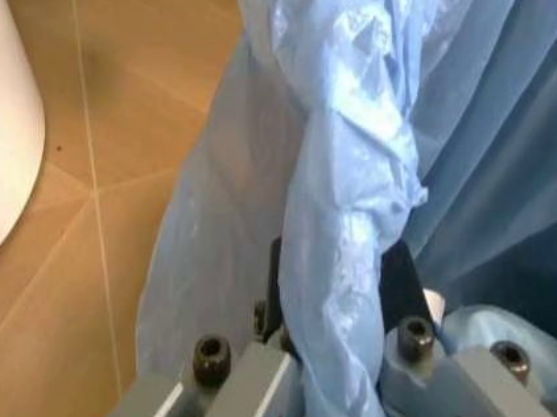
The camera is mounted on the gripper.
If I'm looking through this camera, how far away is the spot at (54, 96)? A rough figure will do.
Approx. 55 cm
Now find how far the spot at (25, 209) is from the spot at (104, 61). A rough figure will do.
Approx. 18 cm
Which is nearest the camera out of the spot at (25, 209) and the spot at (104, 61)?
The spot at (25, 209)
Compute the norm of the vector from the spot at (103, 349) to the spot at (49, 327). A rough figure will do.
Approx. 6 cm
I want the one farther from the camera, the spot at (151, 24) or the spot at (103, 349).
The spot at (151, 24)
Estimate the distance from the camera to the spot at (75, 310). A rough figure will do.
Approx. 44 cm
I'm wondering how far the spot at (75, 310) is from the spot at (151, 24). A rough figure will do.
Approx. 32 cm
